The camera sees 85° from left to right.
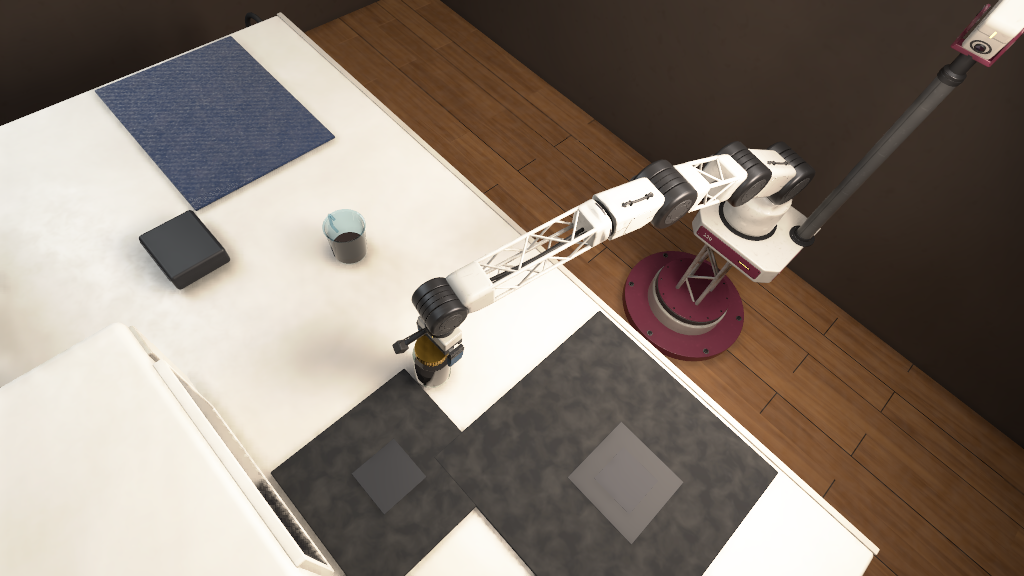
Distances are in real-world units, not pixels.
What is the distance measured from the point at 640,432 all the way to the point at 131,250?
1430 millimetres

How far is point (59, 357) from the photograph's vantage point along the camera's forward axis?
101.5cm

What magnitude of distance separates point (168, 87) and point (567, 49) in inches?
78.09

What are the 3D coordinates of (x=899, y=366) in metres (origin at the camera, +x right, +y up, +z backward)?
(1.781, -0.361, -2.585)

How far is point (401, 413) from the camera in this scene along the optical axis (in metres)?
1.362

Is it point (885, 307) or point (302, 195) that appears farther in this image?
point (885, 307)

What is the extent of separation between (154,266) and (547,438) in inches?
44.60

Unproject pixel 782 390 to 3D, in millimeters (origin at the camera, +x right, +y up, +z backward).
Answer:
(1183, -448, -2459)

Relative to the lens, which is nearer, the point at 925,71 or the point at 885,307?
the point at 925,71

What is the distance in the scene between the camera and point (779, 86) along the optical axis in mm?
2312

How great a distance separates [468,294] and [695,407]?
70.0 centimetres

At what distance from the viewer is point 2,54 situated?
7.774ft

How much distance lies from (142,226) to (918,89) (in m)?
2.526

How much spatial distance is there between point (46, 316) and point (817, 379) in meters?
2.772

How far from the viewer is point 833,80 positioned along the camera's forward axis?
2.145 m

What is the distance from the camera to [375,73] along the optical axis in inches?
126.33

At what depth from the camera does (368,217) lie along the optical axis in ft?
5.438

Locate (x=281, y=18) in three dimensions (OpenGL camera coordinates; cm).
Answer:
(-84.8, 99.1, -206.9)

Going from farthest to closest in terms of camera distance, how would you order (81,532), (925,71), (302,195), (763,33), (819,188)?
(819,188), (763,33), (925,71), (302,195), (81,532)

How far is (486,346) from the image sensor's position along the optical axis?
1.487 metres

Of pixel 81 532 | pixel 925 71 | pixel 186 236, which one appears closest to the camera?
pixel 81 532

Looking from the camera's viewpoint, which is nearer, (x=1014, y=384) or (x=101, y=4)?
(x=1014, y=384)

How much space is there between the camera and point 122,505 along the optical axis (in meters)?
0.905
